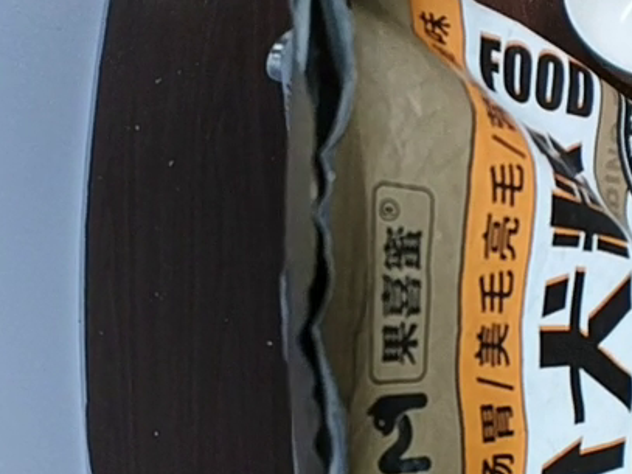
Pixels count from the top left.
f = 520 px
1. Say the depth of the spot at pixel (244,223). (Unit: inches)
18.3 in, roughly.
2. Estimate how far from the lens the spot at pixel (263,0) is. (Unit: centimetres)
Approximately 49.8 cm.
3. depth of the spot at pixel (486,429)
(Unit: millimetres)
Around 107 mm.
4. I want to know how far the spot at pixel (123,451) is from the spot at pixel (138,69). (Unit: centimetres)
I'd say 45.1 cm.
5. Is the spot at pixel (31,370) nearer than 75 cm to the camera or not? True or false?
True
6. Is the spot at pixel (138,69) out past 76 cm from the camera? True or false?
False
